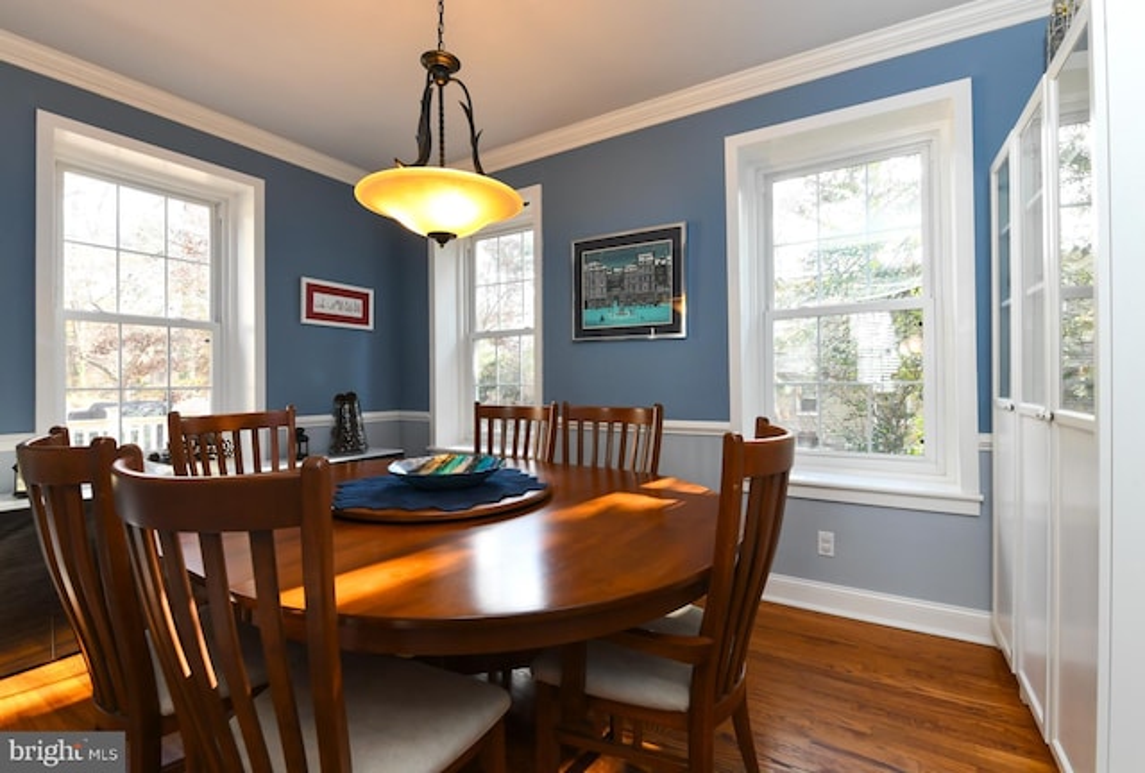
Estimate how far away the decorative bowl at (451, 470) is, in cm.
169.5
